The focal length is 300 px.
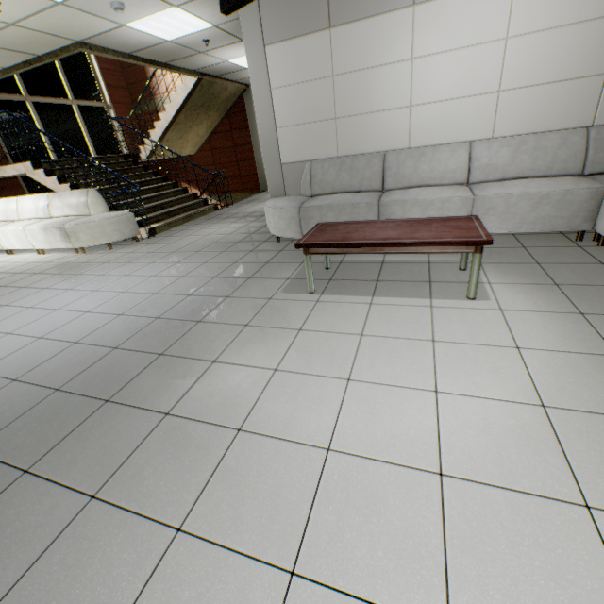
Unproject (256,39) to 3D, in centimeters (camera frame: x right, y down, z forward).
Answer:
(-63, -360, 414)

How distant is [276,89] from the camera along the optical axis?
437cm

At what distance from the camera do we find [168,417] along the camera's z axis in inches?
70.5

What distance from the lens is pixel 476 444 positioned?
4.59 ft

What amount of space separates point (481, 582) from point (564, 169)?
435 centimetres

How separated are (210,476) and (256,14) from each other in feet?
17.4

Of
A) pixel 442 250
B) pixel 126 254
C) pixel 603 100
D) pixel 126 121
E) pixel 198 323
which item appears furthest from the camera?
pixel 126 121

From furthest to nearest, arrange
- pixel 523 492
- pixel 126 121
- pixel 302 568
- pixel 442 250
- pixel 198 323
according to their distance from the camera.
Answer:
1. pixel 126 121
2. pixel 198 323
3. pixel 442 250
4. pixel 523 492
5. pixel 302 568

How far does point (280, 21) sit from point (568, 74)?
11.5 feet

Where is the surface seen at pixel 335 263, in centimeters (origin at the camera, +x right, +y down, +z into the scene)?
(41, -47, 370)

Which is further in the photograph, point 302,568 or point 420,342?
point 420,342

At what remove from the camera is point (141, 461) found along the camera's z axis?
154cm

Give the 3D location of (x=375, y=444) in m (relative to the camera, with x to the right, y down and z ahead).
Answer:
(0.35, 0.69, 1.46)

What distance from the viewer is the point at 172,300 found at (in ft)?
10.9

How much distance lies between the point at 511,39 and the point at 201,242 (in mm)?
5049

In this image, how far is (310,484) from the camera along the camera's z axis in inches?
52.5

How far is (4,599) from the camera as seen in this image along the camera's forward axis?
1.10 metres

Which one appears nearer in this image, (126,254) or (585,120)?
(585,120)

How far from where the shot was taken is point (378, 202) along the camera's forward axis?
3.83 metres

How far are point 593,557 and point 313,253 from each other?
2405 millimetres

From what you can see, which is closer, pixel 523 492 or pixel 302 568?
pixel 302 568

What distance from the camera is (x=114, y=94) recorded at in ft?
35.5

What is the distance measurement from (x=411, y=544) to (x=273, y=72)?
17.3 feet
